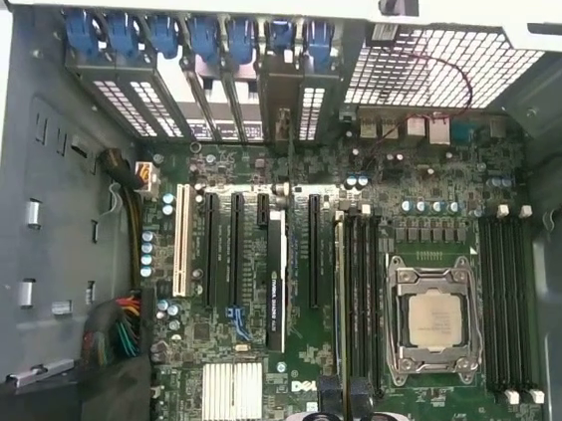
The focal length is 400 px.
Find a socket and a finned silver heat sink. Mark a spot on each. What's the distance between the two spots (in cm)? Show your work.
Socket: pixel (435, 319), depth ≈ 31.3 cm
Finned silver heat sink: pixel (231, 390), depth ≈ 29.2 cm
Difference in the image plane ≈ 16.5 cm
Depth difference = 31.3 - 29.2 = 2.1 cm
Total distance = sqrt(difference in the image plane^2 + depth difference^2) = sqrt(16.5^2 + 2.1^2) = 16.6 cm
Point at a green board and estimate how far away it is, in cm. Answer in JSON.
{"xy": [394, 182], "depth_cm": 33.1}
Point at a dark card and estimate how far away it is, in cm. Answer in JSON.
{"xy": [276, 288], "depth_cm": 24.4}
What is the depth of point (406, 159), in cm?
33.4
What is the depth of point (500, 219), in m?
0.326
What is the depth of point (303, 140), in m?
0.318
